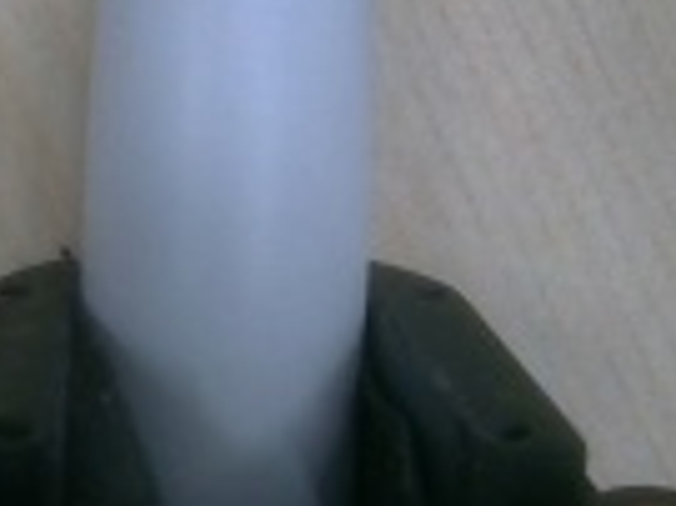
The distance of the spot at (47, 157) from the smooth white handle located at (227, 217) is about 3 centimeters.
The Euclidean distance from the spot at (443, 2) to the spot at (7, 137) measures 5 centimeters.
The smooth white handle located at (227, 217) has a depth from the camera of 8 centimeters.
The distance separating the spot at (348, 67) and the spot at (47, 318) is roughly 3 centimeters.
